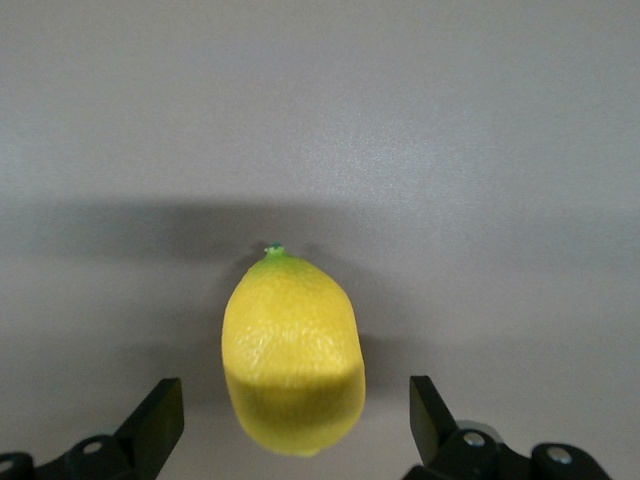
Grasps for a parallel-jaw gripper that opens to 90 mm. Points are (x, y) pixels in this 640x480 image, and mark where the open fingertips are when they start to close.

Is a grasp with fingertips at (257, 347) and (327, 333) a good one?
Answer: No

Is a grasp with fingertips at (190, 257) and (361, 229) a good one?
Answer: No

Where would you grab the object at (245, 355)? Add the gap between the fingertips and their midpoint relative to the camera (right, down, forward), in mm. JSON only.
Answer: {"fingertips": [[205, 356], [380, 324]], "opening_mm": 80, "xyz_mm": [-13, 44, 174]}

